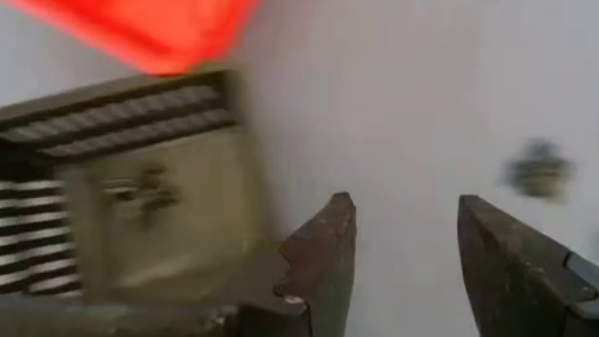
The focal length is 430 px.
Not the pixel distance, the real one: how far is pixel (x=353, y=317) from the black basket at (x=98, y=206)?
A: 12.7cm
B: 5.3cm
C: 8.2cm
D: 19.5cm
A
Pixel (x=353, y=317) is how far from the camera?
A: 20.0cm
B: 95.3cm
C: 43.7cm
D: 208.2cm
A
Has the black basket at (x=98, y=206) got more than 30cm of space between it and the camera?
A: No
B: Yes
A
Find the depth of pixel (x=219, y=219).
A: 10.4cm
B: 14.7cm
C: 29.0cm
D: 20.6cm
D
